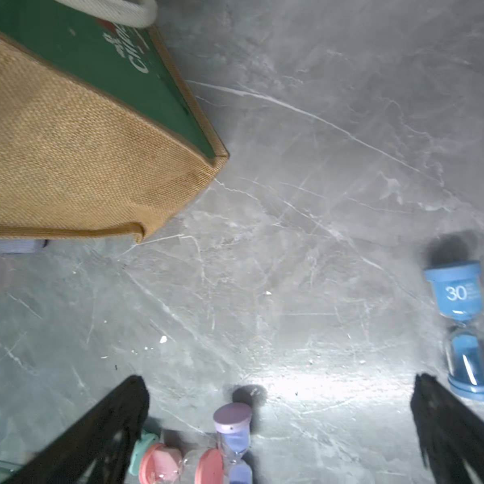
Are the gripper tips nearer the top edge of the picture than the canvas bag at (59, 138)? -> No.
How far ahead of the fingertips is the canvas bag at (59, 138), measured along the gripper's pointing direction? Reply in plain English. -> To be level with the canvas bag at (59, 138), the gripper must still advance 6.3 in.
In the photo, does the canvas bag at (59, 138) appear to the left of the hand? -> yes
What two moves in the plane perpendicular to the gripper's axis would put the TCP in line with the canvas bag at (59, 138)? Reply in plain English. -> To line the gripper up with the canvas bag at (59, 138) in its own frame, it should move 6.7 in left and 2.2 in up.
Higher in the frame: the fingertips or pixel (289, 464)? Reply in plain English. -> The fingertips are higher in the frame.
